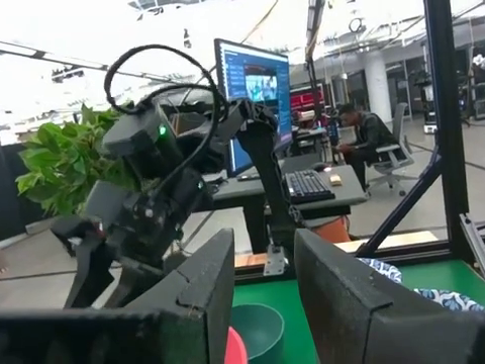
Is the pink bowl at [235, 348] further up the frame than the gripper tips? no
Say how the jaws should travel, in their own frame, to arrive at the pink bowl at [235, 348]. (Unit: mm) 10 to the left, 131 down, 81 forward
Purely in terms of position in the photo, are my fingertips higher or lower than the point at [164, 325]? higher
